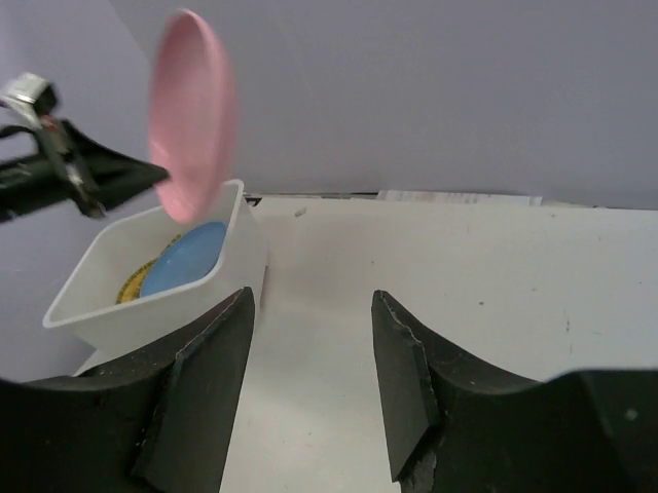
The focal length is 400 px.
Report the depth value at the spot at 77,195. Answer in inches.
15.7 inches
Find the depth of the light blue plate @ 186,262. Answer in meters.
0.743 meters
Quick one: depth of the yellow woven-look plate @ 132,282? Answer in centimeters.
79.4 centimeters
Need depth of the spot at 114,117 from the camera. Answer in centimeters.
85.4 centimeters
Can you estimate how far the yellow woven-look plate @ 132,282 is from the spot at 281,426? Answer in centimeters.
44.2 centimeters
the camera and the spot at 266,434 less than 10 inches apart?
no
